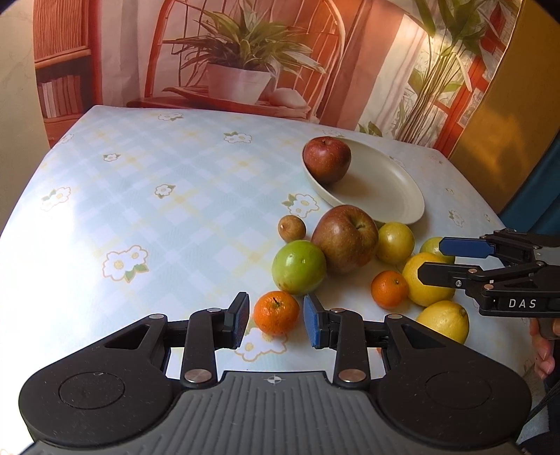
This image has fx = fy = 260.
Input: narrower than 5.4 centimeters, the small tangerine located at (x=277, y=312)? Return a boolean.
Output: true
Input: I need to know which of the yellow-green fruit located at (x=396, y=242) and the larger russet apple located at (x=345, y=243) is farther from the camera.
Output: the yellow-green fruit
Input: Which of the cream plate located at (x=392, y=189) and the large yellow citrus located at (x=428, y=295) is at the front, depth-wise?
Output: the large yellow citrus
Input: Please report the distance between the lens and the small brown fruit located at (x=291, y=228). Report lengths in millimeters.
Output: about 253 millimeters
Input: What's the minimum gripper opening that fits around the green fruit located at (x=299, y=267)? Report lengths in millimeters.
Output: about 43 millimeters
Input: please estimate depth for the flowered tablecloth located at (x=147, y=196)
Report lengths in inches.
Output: about 10.5 inches
